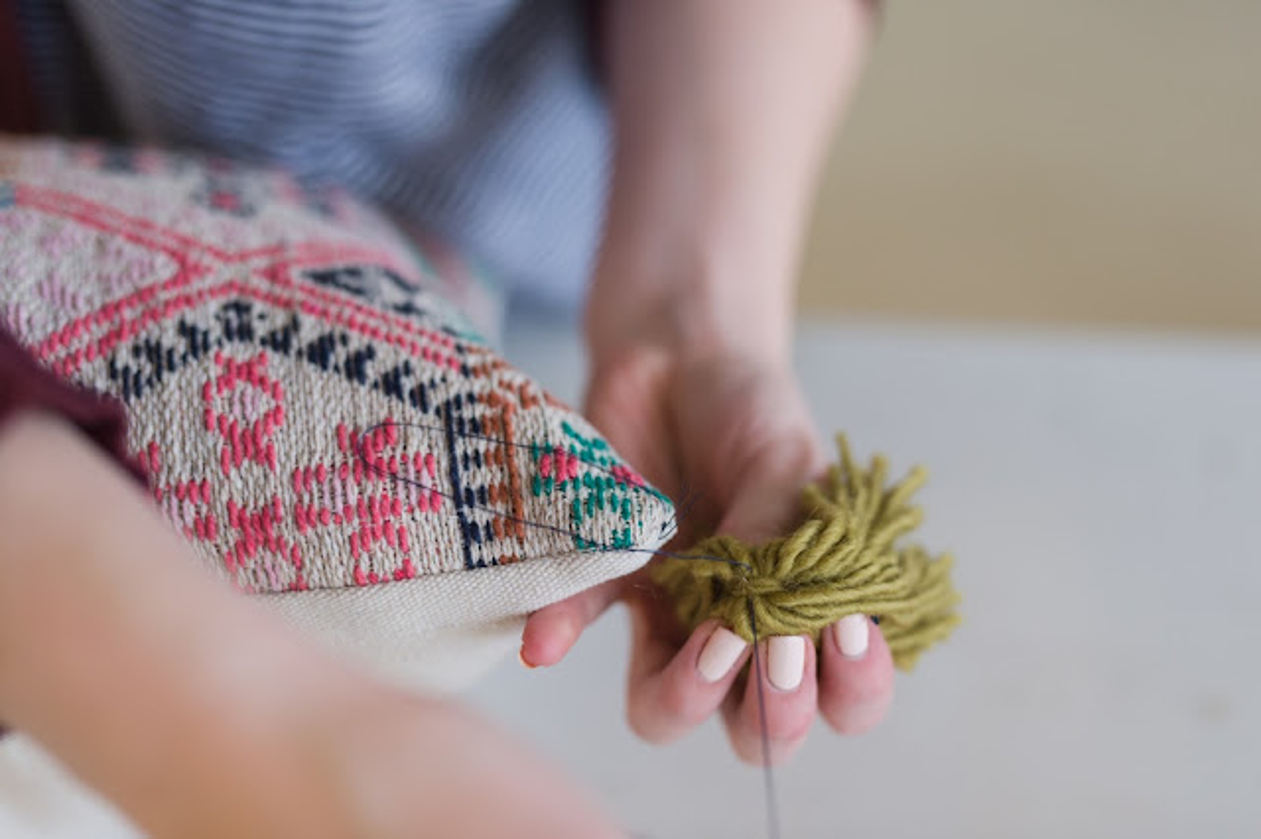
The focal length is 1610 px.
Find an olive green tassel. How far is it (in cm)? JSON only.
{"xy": [826, 570], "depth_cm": 43.1}
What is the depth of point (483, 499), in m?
0.429
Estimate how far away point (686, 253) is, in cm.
59.2
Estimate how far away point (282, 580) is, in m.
0.435
